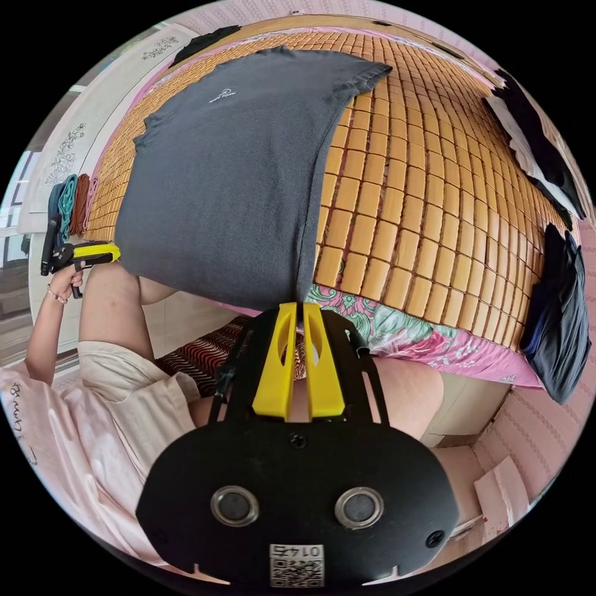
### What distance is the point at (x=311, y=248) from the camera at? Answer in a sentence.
It's about 16.1cm away.

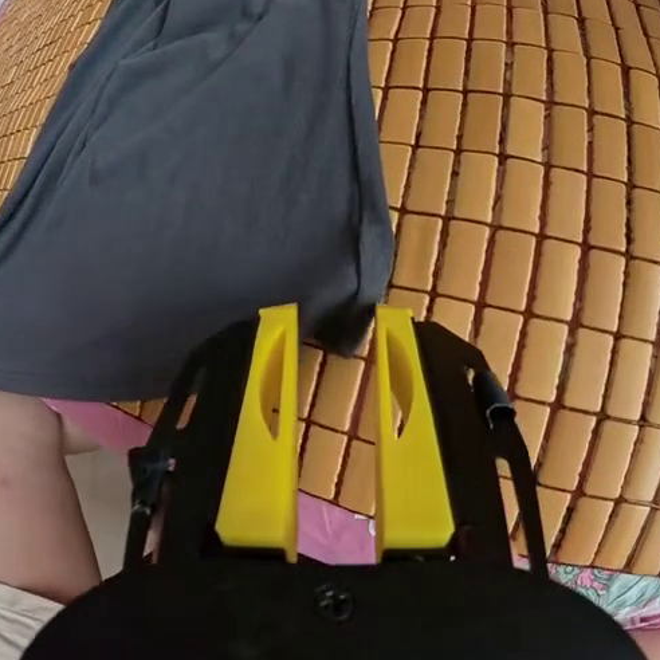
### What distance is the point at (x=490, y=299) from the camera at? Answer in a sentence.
It's about 17.0cm away.

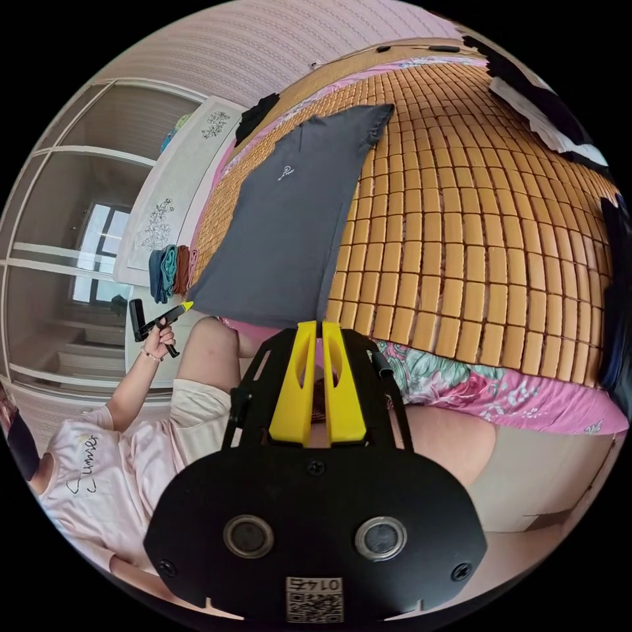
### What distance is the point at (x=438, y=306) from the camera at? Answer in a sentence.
It's about 16.6cm away.

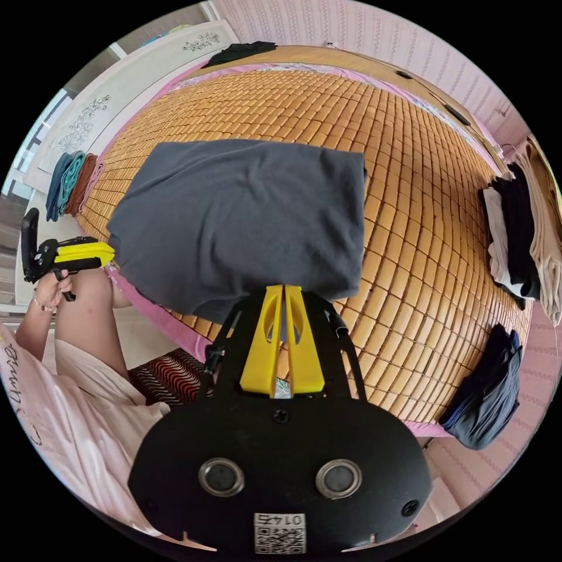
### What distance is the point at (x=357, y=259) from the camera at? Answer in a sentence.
It's about 17.5cm away.

